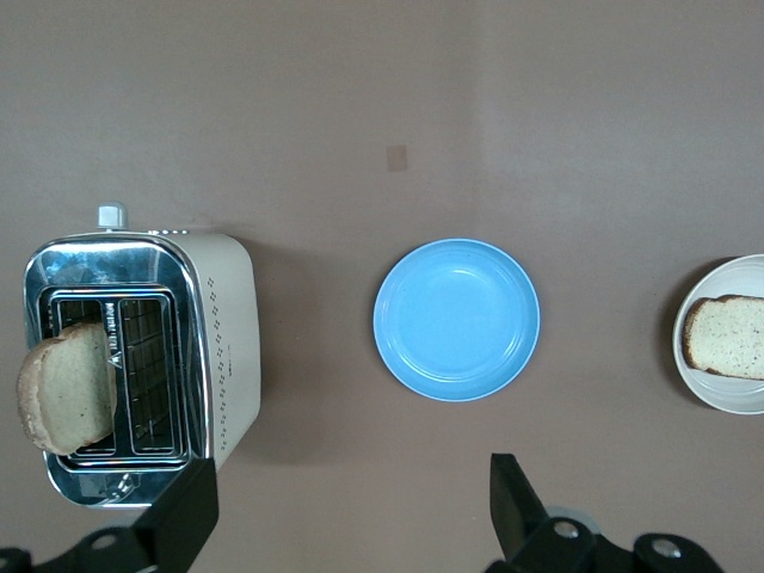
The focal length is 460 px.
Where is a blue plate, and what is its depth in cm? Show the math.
Position in the image: (457, 316)
Opposite edges: (374, 319), (538, 319)
Span in pixels = 538 − 374 = 164 px
Actual span ≈ 19.7 cm
Depth = focal length × actual span ÷ span in pixels = 460 × 19.7 ÷ 164 = 55.3 cm
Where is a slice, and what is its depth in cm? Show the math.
Position in the image: (67, 387)
Opposite edges: (55, 338), (78, 447)
Span in pixels = √((78 − 55)² + (447 − 338)²) = 111 px
Actual span ≈ 9.6 cm
Depth = focal length × actual span ÷ span in pixels = 460 × 9.6 ÷ 111 = 39.8 cm
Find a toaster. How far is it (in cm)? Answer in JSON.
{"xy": [171, 295], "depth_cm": 38.8}
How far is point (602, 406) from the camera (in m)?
0.587
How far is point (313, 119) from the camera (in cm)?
54.3
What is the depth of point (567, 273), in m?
0.565
